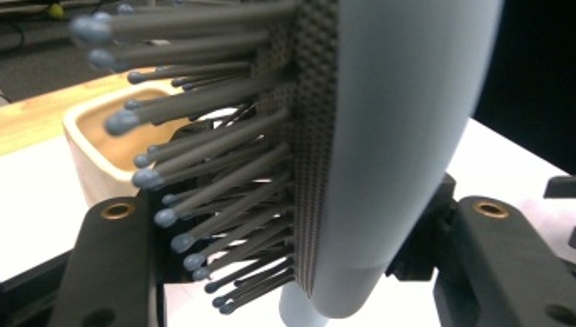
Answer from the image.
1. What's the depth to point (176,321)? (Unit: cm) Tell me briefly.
Point (176,321) has a depth from the camera of 25.7 cm.
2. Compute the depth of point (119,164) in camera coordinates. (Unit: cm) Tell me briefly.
From the lens, point (119,164) is about 28.2 cm away.
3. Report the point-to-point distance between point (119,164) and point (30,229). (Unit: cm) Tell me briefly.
The estimated distance from point (30,229) to point (119,164) is 9.1 cm.
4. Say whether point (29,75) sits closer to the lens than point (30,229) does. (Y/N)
N.
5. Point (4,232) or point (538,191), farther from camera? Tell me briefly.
Between point (4,232) and point (538,191), the greater distance from the camera belongs to point (538,191).
